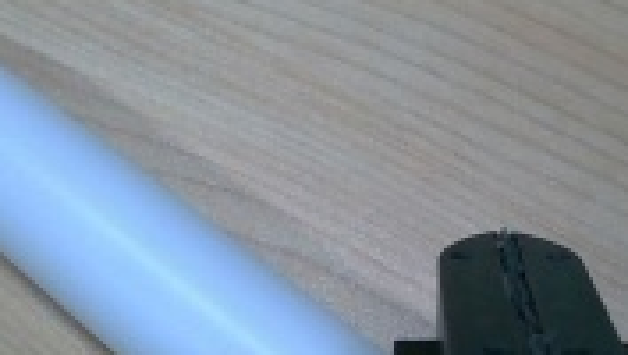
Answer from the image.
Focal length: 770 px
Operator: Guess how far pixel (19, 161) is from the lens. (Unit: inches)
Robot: Around 5.7 inches.
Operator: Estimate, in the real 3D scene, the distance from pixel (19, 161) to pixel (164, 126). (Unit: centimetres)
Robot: About 2.7 centimetres apart.
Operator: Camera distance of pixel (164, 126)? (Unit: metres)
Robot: It's about 0.157 metres away.
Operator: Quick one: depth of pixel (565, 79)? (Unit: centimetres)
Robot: 14.6 centimetres, roughly.
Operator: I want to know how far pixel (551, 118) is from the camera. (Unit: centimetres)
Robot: 14.2 centimetres or so.
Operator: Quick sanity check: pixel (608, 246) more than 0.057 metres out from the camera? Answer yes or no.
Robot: yes
